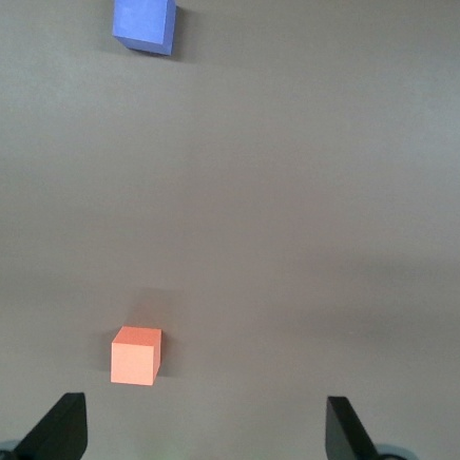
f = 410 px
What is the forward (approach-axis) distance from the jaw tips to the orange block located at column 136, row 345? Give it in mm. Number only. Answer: 398
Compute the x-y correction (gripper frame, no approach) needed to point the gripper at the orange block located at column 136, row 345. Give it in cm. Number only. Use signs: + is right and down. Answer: (-12.6, 11.4)
